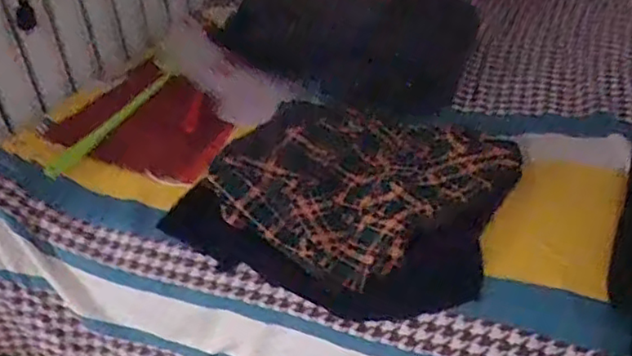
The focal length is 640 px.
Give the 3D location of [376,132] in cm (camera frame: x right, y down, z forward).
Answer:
(8.9, -6.7, 94.0)

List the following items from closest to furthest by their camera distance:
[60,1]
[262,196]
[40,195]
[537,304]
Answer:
[537,304] → [262,196] → [40,195] → [60,1]

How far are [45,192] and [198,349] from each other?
32.4cm

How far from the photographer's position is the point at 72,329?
92.4cm

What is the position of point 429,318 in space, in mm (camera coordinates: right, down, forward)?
(132, 164, 742)

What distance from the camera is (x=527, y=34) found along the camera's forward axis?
108.5 cm

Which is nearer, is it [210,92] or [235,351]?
[235,351]

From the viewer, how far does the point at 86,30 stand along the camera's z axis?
1189mm

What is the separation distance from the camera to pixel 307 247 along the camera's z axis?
77.9 centimetres

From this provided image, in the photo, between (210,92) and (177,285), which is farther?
(210,92)

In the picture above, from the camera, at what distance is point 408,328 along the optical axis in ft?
2.451

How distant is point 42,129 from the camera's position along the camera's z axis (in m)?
1.008

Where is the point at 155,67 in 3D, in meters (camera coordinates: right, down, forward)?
(-0.295, -0.204, 1.173)

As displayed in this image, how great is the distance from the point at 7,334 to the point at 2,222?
0.691 ft

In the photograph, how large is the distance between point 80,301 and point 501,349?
1.841 feet

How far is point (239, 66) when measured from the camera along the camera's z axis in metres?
1.145

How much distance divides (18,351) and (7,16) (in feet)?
1.770

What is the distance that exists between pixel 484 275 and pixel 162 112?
1.960 ft

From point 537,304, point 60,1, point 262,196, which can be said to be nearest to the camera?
point 537,304

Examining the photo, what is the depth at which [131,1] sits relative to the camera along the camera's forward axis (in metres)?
1.229

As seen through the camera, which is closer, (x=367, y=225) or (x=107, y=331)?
(x=367, y=225)

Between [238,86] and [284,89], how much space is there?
81mm

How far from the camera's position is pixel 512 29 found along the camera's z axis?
110.8 cm
